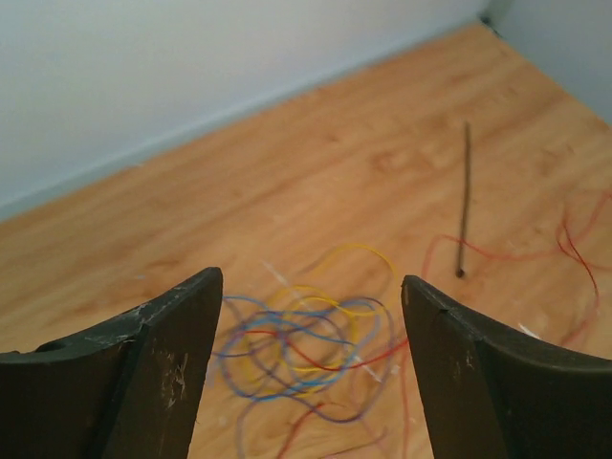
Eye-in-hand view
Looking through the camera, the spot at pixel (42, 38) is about 30.6 centimeters away.
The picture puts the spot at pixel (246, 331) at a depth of 36.1 centimeters.
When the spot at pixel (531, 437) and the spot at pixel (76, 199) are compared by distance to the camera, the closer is the spot at pixel (531, 437).
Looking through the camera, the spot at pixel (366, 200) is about 44.9 centimeters away.
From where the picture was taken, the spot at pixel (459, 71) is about 58.8 centimeters away.
